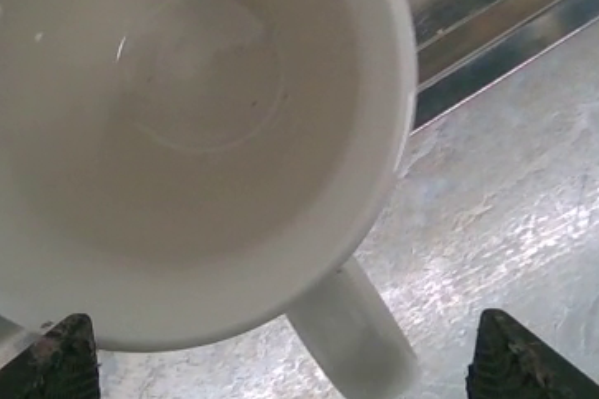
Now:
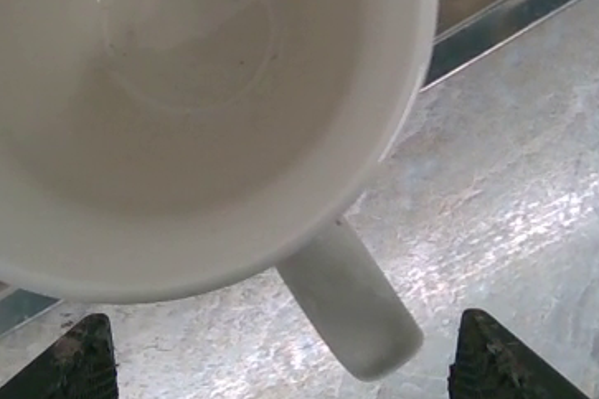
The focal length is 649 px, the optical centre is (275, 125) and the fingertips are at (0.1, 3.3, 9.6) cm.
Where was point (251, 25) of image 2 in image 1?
[266, 64]
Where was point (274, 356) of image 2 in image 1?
[299, 369]
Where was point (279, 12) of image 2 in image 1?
[291, 52]
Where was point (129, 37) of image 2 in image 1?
[149, 83]
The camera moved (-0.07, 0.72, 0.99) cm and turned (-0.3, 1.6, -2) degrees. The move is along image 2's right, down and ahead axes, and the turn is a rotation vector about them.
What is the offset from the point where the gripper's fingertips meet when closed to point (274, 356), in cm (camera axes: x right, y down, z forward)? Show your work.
Same point in image 1: (299, 369)
Lens distortion: small, but the shift is too small to rely on once the turn is undone
Estimated depth: about 18.9 cm
Right of the camera = (x - centre x) * depth / focal length = (274 - 275) * 18.9 / 649 = 0.0 cm
Down from the camera = (y - centre y) * depth / focal length = (356 - 125) * 18.9 / 649 = 6.7 cm
Offset = (right, down, depth) - fingertips = (0.0, 6.7, 18.9) - (0.1, 3.3, 9.6) = (-0.1, 3.4, 9.3) cm
Between the fingers? no
